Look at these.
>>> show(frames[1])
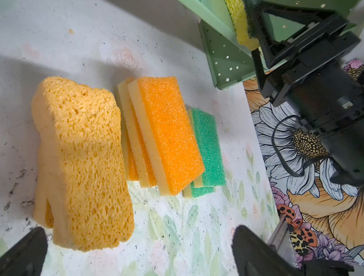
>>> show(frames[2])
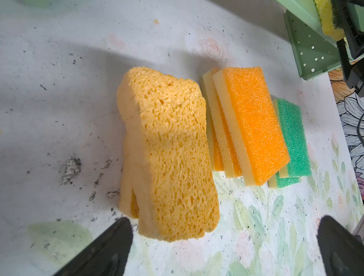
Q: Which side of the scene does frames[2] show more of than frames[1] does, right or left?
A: left
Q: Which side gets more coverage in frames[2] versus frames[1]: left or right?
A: left
